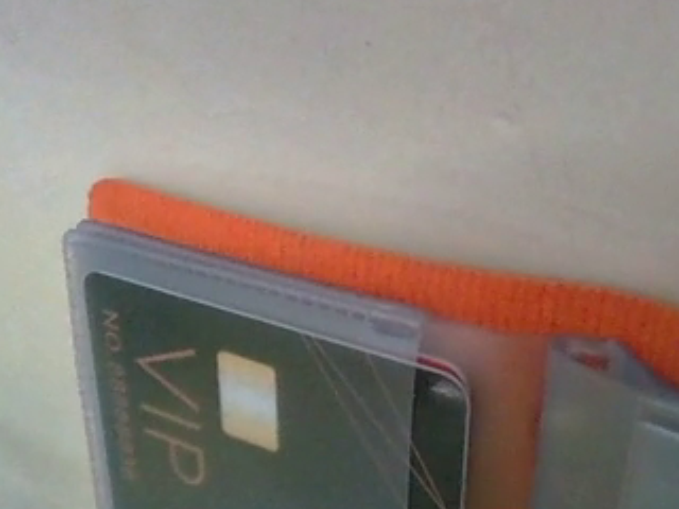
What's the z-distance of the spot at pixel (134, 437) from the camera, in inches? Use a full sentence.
The spot at pixel (134, 437) has a depth from the camera of 4.9 inches.

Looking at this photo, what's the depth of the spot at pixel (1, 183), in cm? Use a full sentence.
From where the picture was taken, the spot at pixel (1, 183) is about 13.4 centimeters away.

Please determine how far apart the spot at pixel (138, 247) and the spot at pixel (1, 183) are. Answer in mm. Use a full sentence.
The 3D distance between the spot at pixel (138, 247) and the spot at pixel (1, 183) comes to 34 millimeters.

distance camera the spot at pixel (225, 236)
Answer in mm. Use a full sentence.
The estimated depth of the spot at pixel (225, 236) from the camera is 105 millimeters.

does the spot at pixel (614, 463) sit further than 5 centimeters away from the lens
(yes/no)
yes

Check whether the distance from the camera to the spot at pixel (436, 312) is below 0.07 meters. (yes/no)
no

